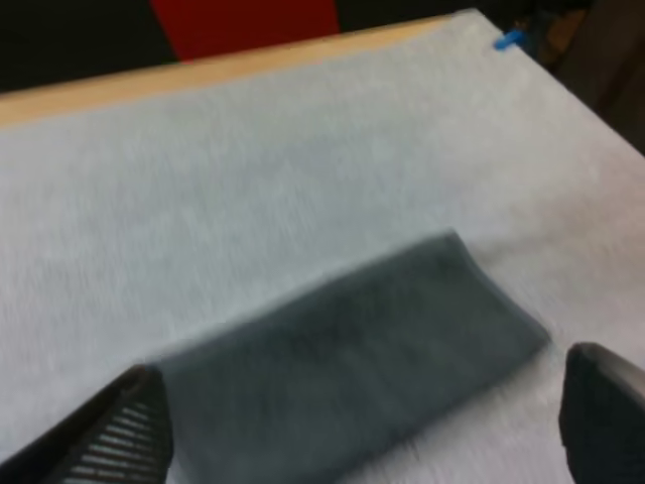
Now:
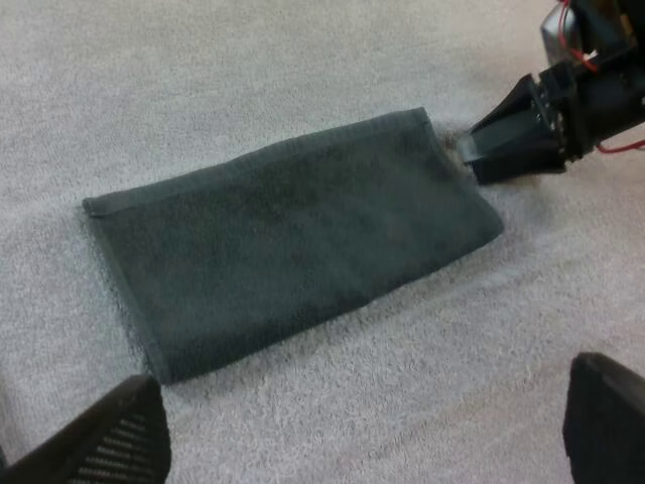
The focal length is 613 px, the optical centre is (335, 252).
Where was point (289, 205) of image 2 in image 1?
[334, 345]
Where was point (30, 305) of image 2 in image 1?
out of view
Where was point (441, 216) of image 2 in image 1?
[488, 336]
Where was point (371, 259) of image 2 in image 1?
[423, 392]
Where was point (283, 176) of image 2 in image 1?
[325, 317]
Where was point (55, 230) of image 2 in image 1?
hidden
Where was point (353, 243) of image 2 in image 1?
[402, 377]
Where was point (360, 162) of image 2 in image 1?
[399, 292]
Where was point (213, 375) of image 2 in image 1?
out of view
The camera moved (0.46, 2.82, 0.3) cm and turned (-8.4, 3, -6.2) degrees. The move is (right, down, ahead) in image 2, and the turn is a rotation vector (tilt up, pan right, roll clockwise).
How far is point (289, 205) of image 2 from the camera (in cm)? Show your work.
In image 1: (334, 345)
Lens distortion: small
Without the rotation = (334, 345) rotated by (8.4, -3, 6.2) degrees = (297, 252)
Shift in y = 252 − 205 = 47 px
Pixels from centre = 252 − 252 = 0 px
Depth = (focal length × move down − pixels from centre × move ahead) / shift = (613 × 2.82 − 0 × 0.3) / 47 = (1728.66 − 0) / 47 = 1728.66 / 47 = 36.8 cm
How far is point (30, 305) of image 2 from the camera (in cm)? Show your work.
In image 1: out of view, so can't triangulate
Depth ≈ 30.6 cm
